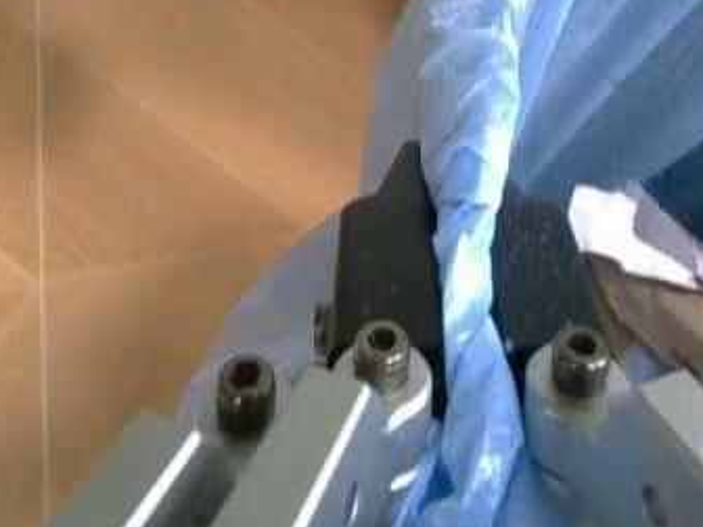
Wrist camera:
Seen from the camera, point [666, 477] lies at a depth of 7.5 cm.
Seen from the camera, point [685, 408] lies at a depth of 7.7 cm.
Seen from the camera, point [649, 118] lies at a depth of 20.4 cm.
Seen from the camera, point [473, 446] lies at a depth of 9.1 cm.
